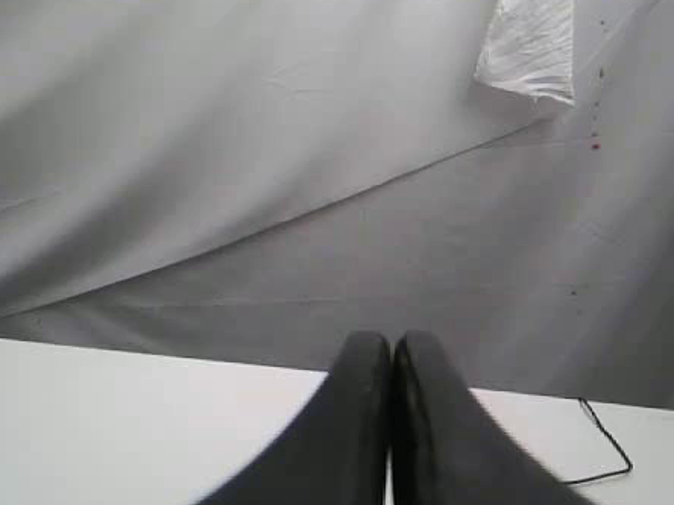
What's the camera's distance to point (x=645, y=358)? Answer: Close to 124 centimeters.
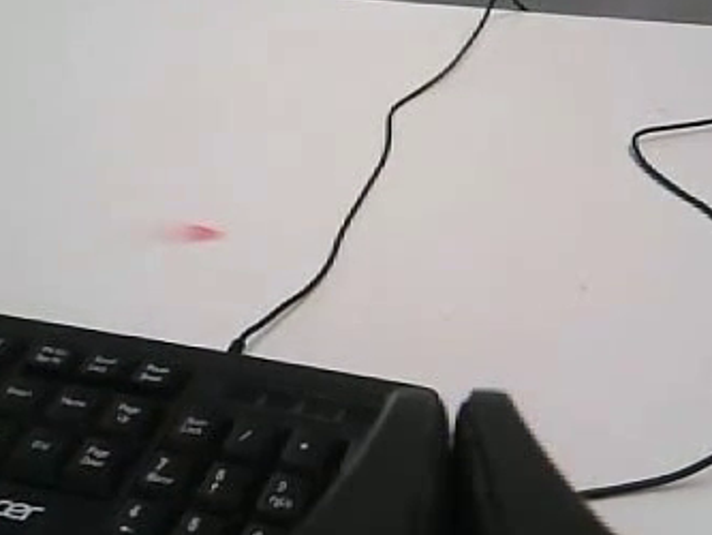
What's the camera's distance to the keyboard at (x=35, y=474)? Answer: Close to 33 centimeters.
